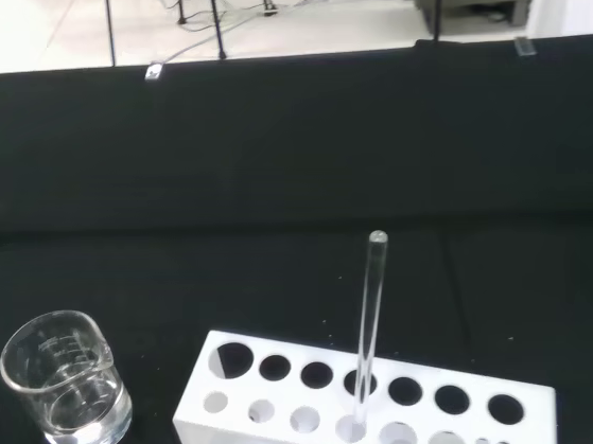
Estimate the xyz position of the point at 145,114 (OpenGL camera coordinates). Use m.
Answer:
(-0.190, 0.135, -0.815)

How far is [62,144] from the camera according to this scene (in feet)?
2.563

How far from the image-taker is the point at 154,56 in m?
2.439

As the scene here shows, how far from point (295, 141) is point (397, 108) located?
13.4 centimetres

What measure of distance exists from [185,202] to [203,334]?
0.581 feet

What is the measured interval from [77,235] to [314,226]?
24.3 centimetres

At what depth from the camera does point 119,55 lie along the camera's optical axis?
2.465 metres

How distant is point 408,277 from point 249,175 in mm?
221

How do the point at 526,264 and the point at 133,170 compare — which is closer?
the point at 526,264

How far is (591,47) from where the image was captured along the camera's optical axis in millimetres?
852

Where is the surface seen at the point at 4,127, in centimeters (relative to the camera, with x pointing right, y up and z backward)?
(-36.7, 11.9, -81.6)

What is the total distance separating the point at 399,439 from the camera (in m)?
0.402

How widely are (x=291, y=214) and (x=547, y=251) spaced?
0.807ft

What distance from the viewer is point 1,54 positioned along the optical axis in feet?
8.307

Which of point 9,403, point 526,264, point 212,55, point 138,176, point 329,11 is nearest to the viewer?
point 9,403

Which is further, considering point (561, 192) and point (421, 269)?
point (561, 192)

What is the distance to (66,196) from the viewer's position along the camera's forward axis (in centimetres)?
71.0

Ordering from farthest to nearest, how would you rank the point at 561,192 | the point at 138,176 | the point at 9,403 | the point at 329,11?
the point at 329,11, the point at 138,176, the point at 561,192, the point at 9,403

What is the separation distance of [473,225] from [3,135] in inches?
22.54

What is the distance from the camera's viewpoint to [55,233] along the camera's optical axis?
669mm

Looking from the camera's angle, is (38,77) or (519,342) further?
(38,77)

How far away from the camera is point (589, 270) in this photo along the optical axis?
582mm

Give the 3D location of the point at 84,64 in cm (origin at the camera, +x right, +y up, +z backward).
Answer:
(-79.7, 59.5, -243.7)
